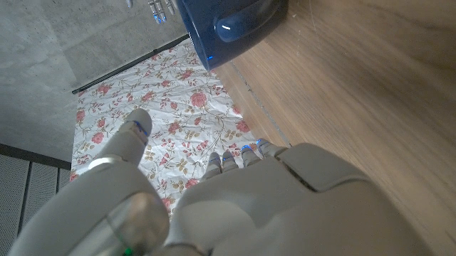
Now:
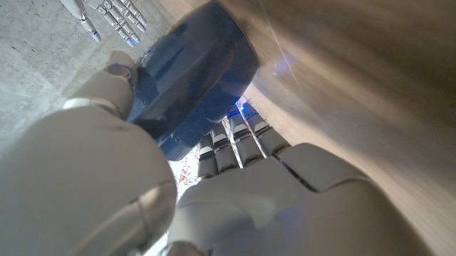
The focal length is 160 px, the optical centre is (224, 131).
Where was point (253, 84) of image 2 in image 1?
[267, 53]
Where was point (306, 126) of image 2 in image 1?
[306, 74]
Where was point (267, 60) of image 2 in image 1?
[293, 4]
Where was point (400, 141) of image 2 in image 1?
[373, 22]
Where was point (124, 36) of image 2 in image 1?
[154, 11]
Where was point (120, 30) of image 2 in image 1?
[152, 5]
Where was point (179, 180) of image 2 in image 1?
[159, 163]
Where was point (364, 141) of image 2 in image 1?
[351, 47]
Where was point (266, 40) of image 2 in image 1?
out of view
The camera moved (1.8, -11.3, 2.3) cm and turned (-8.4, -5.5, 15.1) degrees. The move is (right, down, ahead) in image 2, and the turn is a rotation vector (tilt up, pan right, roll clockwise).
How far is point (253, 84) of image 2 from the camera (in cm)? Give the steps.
Match in image 1: (267, 53)
Lens distortion: small, but non-square pixels can throw off triangulation
Depth ≈ 20.9 cm
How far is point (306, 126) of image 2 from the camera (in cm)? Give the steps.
Match in image 1: (306, 74)
Lens distortion: small
Corrected for the turn = (306, 74) rotated by (8.4, 5.5, -15.1) degrees = (310, 17)
Shift in y = 17 - 126 = -109 px
Pixels from centre = 17 - 131 = -114 px
Depth = (focal length * move down - pixels from centre * move ahead) / shift = (160 * (-11.3) - (-114) * 2.3) / (-109) = (-1808 - (-262.2)) / (-109) = -1545.8 / (-109) = 14.2 cm
